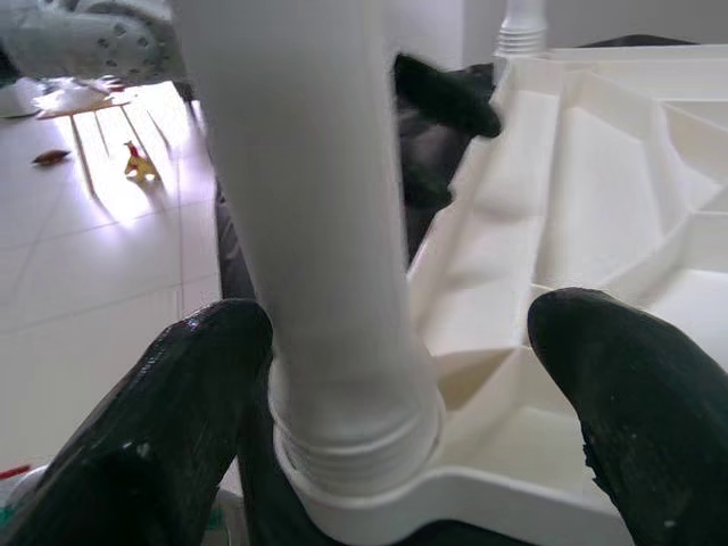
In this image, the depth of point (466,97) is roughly 26.7 cm.
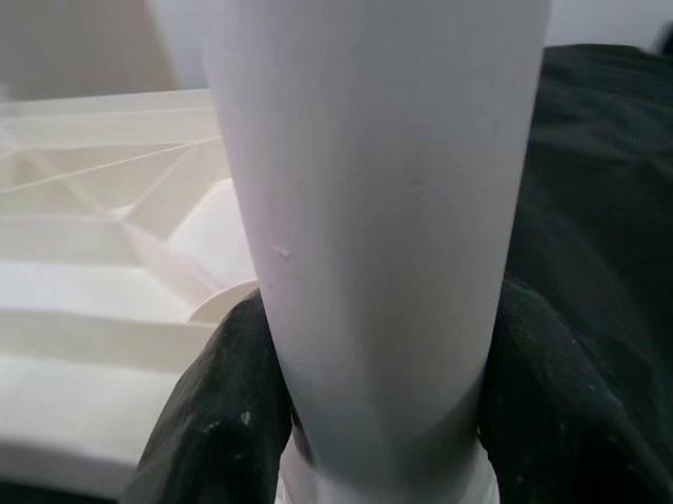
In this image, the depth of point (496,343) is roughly 6.3 cm.
